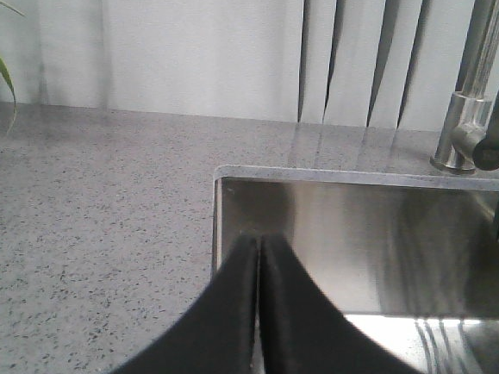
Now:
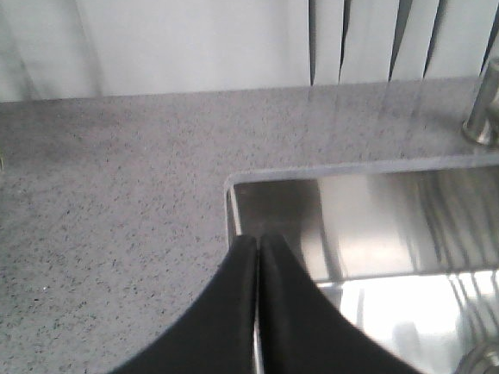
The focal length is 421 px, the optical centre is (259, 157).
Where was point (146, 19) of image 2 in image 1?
[161, 42]
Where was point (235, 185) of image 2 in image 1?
[223, 178]
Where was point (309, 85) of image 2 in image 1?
[296, 122]
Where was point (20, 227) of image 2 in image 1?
[15, 176]
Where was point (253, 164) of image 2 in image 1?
[242, 161]
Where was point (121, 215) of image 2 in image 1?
[114, 179]
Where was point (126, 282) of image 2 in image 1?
[113, 219]
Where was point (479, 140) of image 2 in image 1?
[446, 164]
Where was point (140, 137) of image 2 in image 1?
[139, 135]
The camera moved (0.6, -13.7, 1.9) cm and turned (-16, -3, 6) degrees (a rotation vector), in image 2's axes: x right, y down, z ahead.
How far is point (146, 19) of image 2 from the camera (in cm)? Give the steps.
In image 1: (161, 42)
Lens distortion: small
Without the rotation = (161, 42) rotated by (16, 3, -6) degrees = (154, -84)
Shift in y = -84 - 19 = -103 px
Pixels from centre = -84 - 157 = -241 px
Depth = (focal length · move down - pixels from centre · move ahead) / shift = (421 · (-13.7) - (-241) · 1.9) / (-103) = (-5767.7 - (-457.9)) / (-103) = -5309.8 / (-103) = 51.6 cm
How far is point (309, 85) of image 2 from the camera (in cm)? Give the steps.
In image 1: (296, 122)
Lens distortion: small
Without the rotation = (296, 122) rotated by (16, 3, -6) degrees = (311, -8)
Shift in y = -8 - 85 = -93 px
Pixels from centre = -8 - 157 = -165 px
Depth = (focal length · move down - pixels from centre · move ahead) / shift = (421 · (-13.7) - (-165) · 1.9) / (-93) = (-5767.7 - (-313.5)) / (-93) = -5454.2 / (-93) = 58.6 cm
